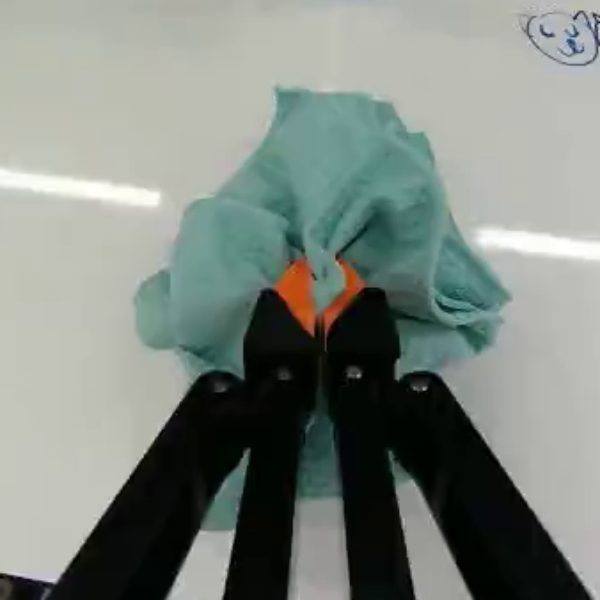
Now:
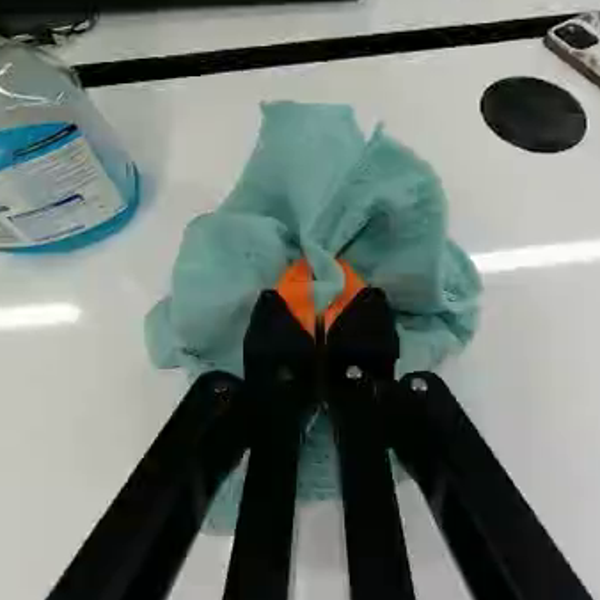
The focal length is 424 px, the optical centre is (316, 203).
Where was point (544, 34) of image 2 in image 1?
out of view
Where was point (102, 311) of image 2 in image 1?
[388, 27]
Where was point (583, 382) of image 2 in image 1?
out of view
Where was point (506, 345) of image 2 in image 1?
out of view
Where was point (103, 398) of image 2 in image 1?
[395, 78]
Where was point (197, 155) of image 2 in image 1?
out of view
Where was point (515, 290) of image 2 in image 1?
out of view
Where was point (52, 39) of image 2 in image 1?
out of view
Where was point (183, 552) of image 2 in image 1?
on the gripper
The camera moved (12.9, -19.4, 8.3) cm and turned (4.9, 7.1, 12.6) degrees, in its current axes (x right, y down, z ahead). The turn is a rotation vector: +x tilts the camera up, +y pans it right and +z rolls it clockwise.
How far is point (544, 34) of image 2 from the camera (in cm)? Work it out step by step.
In image 1: out of view, so can't triangulate
Depth ~ 44.5 cm
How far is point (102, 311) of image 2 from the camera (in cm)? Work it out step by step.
In image 1: (388, 27)
Lens distortion: small
Corrected for the turn = (388, 27) rotated by (-4.9, -7.1, -12.6) degrees = (299, 64)
Shift in y = 64 - 311 = -247 px
Pixels from centre = 64 - 203 = -139 px
Depth = (focal length * move down - pixels from centre * move ahead) / shift = (424 * (-19.4) - (-139) * 8.3) / (-247) = (-8225.6 - (-1153.7)) / (-247) = -7071.9 / (-247) = 28.6 cm
